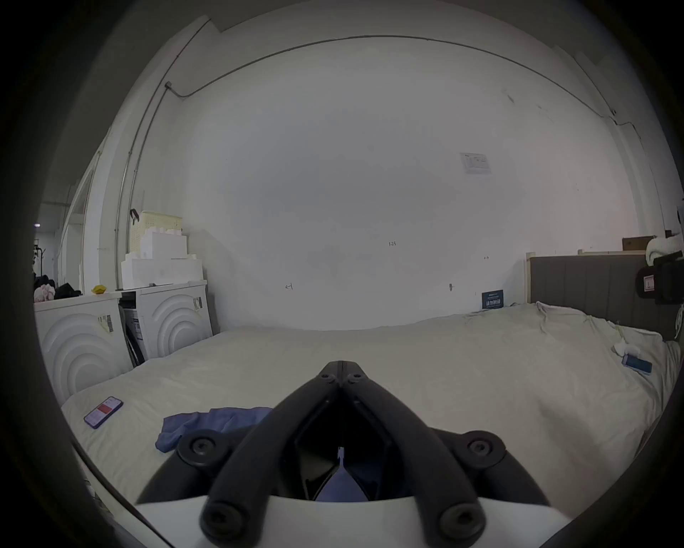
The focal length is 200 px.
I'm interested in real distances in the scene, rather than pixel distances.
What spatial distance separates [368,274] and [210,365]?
925 millimetres

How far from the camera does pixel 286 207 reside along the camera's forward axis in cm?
121.2

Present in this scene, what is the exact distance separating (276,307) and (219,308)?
0.495 m

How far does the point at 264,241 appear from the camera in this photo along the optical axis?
1.240 m

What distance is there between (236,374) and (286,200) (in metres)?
1.031

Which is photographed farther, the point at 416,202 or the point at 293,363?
the point at 416,202

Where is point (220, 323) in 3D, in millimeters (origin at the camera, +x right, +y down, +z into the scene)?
(-916, 368, 1316)

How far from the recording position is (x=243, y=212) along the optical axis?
1253 mm

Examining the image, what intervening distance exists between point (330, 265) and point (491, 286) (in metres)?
1.040

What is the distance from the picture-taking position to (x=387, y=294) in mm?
1158

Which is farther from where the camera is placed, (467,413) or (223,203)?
(223,203)

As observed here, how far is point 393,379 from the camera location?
1.759ft

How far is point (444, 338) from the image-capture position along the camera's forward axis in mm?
770

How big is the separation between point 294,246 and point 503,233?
1369mm

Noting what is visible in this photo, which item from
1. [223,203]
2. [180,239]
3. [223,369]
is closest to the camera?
[223,369]

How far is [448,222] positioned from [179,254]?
1688 mm

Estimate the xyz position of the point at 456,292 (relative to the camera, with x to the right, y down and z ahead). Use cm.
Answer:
(69.1, 10.9, 110.7)

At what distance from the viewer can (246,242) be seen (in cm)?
125.8

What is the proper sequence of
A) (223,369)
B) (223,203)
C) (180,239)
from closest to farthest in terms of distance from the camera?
(223,369)
(180,239)
(223,203)

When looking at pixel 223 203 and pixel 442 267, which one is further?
pixel 223 203

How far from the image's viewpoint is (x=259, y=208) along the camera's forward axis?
4.056ft

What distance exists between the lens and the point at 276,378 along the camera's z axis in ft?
1.899

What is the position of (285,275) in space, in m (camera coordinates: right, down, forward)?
(-0.360, 0.007, 1.232)
